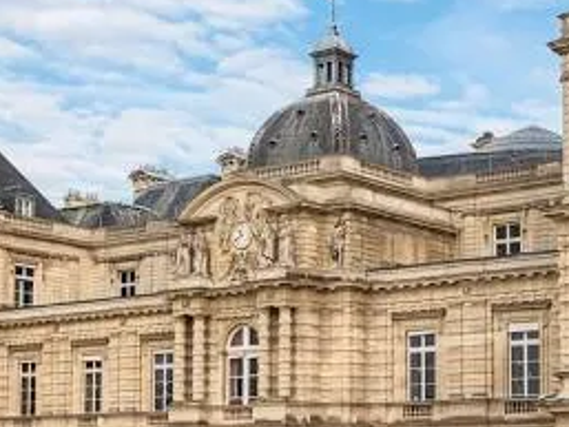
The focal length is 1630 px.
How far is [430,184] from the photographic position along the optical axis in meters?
46.9

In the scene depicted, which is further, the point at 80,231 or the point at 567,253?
the point at 80,231

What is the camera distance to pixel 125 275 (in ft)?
188

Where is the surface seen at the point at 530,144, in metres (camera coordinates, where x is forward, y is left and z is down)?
(50.43, -7.63, -2.13)

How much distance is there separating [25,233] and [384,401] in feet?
59.6

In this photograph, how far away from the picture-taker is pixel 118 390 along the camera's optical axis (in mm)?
49620

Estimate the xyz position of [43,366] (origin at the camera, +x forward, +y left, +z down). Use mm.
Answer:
(52765, 7480, 4764)

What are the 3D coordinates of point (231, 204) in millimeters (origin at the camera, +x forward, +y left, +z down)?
(43145, 1363, -236)

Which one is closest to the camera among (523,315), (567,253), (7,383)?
(567,253)

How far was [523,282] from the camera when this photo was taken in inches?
1555

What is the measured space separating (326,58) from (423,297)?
9607 millimetres

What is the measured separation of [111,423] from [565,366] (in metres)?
20.8

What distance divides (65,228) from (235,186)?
15.6 meters

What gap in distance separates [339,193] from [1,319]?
1617cm

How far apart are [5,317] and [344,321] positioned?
16.0 meters

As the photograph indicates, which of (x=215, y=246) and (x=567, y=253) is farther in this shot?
(x=215, y=246)

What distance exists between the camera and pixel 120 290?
56.9 meters

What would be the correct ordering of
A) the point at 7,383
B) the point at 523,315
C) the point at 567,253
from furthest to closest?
the point at 7,383
the point at 523,315
the point at 567,253

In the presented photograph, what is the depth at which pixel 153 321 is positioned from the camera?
48775 mm

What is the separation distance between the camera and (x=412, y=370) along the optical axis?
41850 mm

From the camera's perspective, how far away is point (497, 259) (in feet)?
131

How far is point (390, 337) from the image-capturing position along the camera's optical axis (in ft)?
138
